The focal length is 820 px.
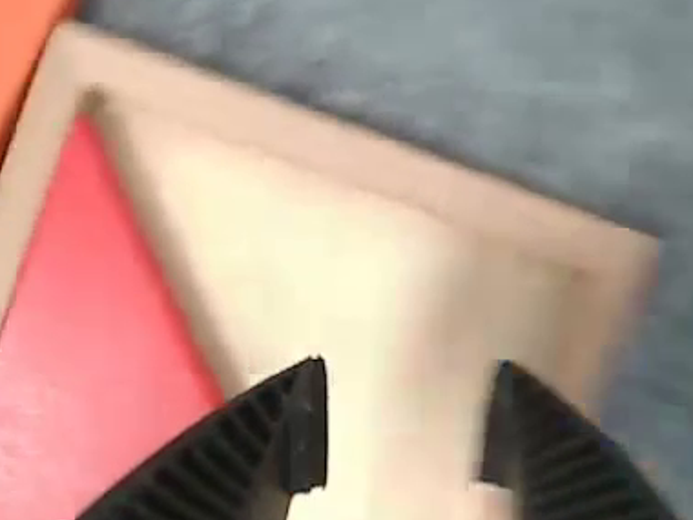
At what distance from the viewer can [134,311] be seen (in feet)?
0.500

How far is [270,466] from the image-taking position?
0.107 meters

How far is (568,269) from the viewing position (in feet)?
0.503

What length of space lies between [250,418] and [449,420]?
0.057m

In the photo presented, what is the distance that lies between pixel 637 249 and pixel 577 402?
0.100 ft

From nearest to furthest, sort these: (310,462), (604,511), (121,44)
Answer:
(604,511) < (310,462) < (121,44)

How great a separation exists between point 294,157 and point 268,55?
0.070 ft

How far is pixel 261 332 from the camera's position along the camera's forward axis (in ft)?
0.520

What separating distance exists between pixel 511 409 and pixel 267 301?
0.195 feet

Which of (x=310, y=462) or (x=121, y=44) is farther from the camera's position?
(x=121, y=44)

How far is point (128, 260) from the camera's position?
5.96 inches

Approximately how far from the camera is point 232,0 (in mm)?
155

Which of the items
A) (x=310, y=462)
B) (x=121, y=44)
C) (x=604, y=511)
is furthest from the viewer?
(x=121, y=44)

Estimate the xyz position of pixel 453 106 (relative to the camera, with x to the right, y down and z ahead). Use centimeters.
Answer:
(2.0, -2.9, 15.5)

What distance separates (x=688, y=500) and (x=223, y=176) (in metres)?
0.111

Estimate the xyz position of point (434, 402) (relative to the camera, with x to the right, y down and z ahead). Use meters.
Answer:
(0.017, 0.028, 0.159)

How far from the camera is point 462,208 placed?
0.149m

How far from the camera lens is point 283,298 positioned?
0.157 m

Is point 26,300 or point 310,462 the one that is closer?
point 310,462

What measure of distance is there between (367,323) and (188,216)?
1.56 inches

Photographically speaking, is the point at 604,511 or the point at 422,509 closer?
the point at 604,511

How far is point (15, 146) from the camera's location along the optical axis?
15.1 cm

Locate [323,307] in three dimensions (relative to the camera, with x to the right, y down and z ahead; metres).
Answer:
(-0.004, 0.009, 0.157)
